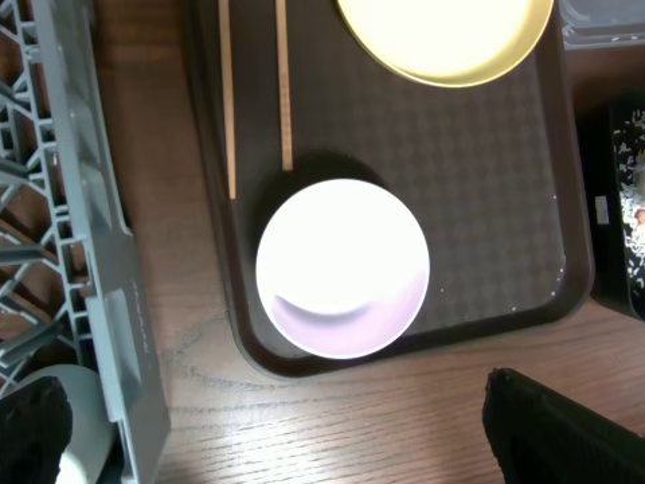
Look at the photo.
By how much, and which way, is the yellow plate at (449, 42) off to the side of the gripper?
Right by 14.4 cm
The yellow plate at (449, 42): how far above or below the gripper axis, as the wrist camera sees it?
Up by 6.4 cm
